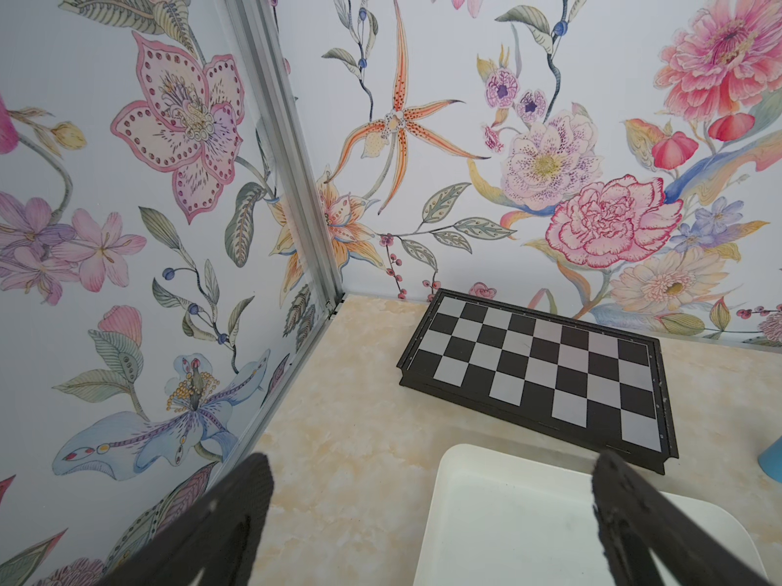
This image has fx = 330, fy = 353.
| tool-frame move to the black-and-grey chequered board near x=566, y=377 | Right 162mm, then down 186mm, then forward 248mm |
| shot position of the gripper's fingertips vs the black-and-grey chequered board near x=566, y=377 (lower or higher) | Lower |
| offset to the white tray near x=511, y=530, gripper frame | Right 75mm, then down 251mm, then forward 120mm |
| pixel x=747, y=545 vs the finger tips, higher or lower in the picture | Lower |
